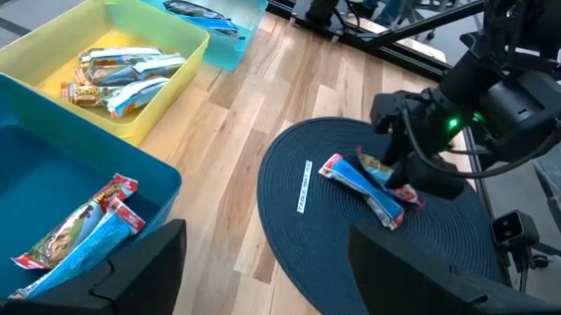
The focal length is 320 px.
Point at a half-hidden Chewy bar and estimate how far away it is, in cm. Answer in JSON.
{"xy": [336, 169], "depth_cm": 46.7}
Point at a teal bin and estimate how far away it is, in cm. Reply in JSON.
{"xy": [21, 159], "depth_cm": 37.1}
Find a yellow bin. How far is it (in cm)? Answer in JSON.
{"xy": [106, 23], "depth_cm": 53.3}
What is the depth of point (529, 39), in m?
0.305
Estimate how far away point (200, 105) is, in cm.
50.6
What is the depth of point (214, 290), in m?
0.342
